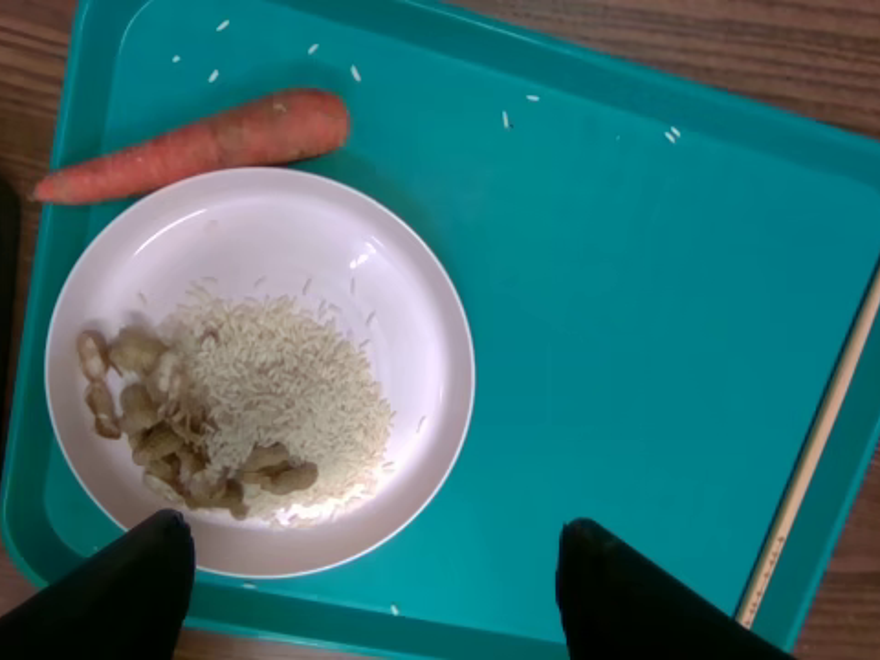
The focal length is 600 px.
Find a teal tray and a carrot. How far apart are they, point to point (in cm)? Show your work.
Teal tray: at (659, 259), depth ~ 28.7 cm
Carrot: at (285, 129), depth ~ 23.4 cm
Offset in the image plane ~ 17.8 cm
Depth offset = 28.7 - 23.4 = 5.3 cm
Straight-line distance = sqrt(offset in the image plane**2 + depth offset**2) = sqrt(17.8**2 + 5.3**2) = 18.6 cm
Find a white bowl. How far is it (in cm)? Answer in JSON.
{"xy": [235, 228], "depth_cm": 25.9}
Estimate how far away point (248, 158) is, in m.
0.24
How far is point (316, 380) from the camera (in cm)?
26.9
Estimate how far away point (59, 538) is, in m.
0.29
